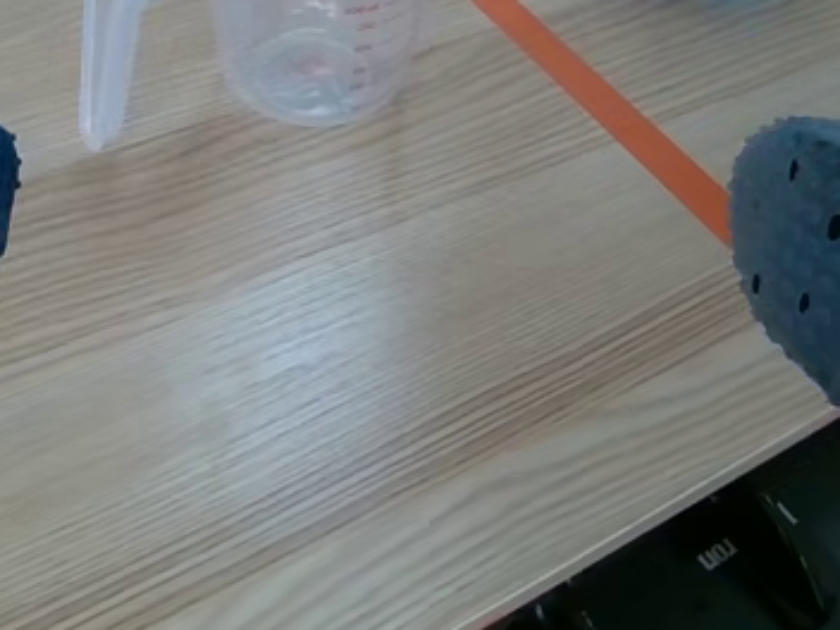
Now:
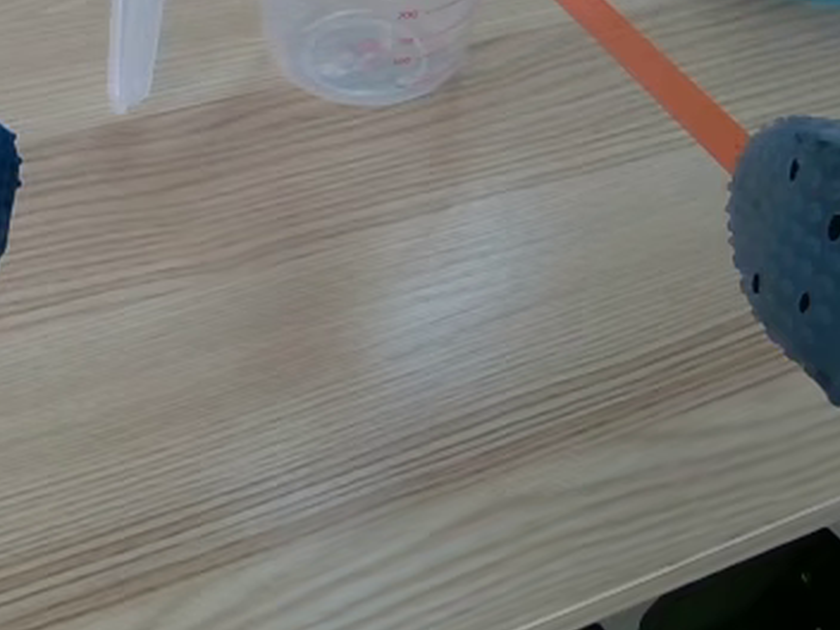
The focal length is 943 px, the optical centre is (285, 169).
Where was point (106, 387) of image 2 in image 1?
[125, 419]
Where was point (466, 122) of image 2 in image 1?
[413, 135]
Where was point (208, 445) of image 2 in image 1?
[227, 462]
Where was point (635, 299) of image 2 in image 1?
[578, 291]
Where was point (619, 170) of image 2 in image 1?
[552, 171]
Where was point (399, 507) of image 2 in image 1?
[401, 500]
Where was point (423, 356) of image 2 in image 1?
[404, 361]
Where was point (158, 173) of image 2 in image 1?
[138, 206]
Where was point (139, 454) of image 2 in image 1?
[166, 478]
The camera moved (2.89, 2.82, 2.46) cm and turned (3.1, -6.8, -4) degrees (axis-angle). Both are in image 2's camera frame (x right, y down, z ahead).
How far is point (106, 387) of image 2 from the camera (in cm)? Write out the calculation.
Match in image 1: (125, 419)
Lens distortion: small
With the camera's turn undone = (125, 419) rotated by (-3.1, 6.8, 4) degrees = (218, 463)
Shift in x = 218 - 106 = 112 px
Pixels from centre = 218 - 285 = -67 px
Depth = (focal length · move right - pixels from centre · move ahead) / shift = (943 · 2.89 - (-67) · 2.46) / 112 = (2725.27 - (-164.82)) / 112 = 2890.09 / 112 = 25.8 cm
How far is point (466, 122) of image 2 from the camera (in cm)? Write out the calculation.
Match in image 1: (413, 135)
Lens distortion: small
With the camera's turn undone = (413, 135) rotated by (-3.1, 6.8, 4) degrees = (530, 199)
Shift in y = 199 - 122 = 77 px
Pixels from centre = 199 - 169 = 30 px
Depth = (focal length · move down - pixels from centre · move ahead) / shift = (943 · 2.82 - 30 · 2.46) / 77 = (2659.26 - 73.8) / 77 = 2585.46 / 77 = 33.6 cm
